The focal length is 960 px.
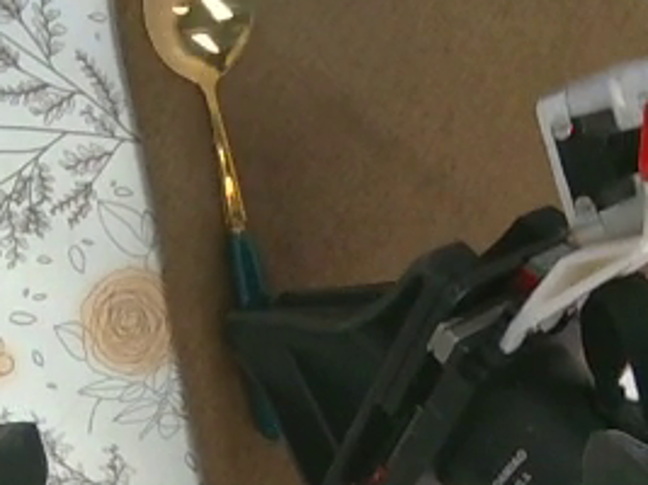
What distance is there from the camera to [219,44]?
35.2cm

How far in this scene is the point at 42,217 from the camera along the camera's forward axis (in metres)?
0.325

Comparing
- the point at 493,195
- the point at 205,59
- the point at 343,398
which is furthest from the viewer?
the point at 493,195

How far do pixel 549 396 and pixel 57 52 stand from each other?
196 mm

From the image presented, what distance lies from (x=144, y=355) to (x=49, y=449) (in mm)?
47

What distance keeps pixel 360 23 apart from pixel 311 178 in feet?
0.212

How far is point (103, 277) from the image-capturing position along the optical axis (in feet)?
1.107

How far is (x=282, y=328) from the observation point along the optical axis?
32.6cm

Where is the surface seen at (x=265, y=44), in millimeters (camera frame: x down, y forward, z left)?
(-73, 363, 22)

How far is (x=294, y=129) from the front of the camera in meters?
0.371

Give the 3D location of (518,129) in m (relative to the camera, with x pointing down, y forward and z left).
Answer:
(-0.049, 0.432, -0.086)

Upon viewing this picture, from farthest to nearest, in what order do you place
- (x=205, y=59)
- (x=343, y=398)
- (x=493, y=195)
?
(x=493, y=195), (x=205, y=59), (x=343, y=398)

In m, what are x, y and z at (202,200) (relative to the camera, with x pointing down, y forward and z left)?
(-0.015, 0.351, 0.044)

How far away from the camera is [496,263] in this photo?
266mm

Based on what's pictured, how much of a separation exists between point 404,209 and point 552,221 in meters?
0.119

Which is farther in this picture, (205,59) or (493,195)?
(493,195)

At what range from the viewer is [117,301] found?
34.1cm

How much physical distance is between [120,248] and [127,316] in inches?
0.97

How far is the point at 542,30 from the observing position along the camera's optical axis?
435 millimetres

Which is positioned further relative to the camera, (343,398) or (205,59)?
(205,59)

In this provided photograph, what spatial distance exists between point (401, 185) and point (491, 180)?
4.9 cm

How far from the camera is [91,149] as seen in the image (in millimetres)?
333
